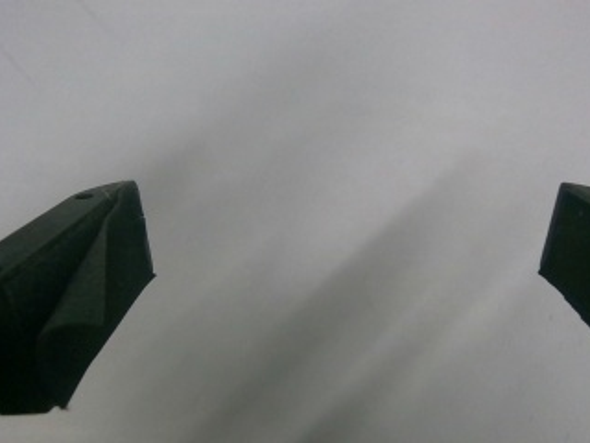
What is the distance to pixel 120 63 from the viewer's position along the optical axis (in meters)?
0.143

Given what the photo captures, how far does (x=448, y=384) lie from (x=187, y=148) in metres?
0.118

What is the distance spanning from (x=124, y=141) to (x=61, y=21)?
49mm

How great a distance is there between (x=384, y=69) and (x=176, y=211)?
3.51 inches

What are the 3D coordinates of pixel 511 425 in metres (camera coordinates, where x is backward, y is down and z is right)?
(-0.126, 0.068, 0.072)

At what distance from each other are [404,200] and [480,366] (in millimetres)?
61

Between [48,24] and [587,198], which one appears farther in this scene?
[48,24]

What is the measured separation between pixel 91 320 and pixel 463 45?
149 millimetres

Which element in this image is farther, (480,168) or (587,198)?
(480,168)

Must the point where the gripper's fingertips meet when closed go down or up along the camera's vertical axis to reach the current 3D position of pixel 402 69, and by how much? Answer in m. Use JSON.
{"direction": "up", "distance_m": 0.051}

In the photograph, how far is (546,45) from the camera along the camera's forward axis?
0.146 meters

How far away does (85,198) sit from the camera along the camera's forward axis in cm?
8.1

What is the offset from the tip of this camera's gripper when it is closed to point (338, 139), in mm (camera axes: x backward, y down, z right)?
(-33, -24, 2)

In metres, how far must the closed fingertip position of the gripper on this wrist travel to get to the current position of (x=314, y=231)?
0.030

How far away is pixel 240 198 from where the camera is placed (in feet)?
0.449

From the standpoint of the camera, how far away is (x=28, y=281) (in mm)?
59

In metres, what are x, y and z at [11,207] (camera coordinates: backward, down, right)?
(-0.136, -0.004, -0.091)

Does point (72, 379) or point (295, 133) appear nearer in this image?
point (72, 379)

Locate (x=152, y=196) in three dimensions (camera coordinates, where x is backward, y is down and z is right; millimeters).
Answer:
(-137, -8, -47)

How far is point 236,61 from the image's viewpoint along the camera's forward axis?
144mm

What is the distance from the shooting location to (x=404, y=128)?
141 mm

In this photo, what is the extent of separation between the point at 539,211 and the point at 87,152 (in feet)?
0.517

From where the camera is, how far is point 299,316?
0.131m

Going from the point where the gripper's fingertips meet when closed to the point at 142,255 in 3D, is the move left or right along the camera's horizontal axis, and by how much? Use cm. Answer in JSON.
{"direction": "left", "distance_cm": 4.7}

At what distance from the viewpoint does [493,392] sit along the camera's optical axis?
0.128 metres
